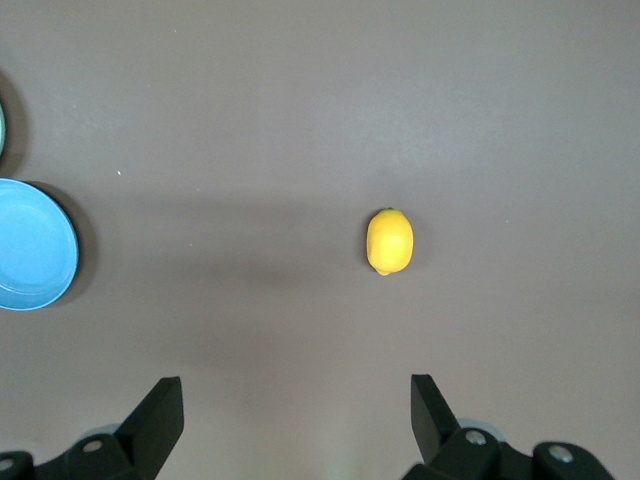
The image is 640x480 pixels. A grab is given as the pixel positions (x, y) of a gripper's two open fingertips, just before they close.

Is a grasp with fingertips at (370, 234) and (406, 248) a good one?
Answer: No

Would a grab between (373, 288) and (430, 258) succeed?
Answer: No

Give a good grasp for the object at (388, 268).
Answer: [[359, 242], [417, 242]]

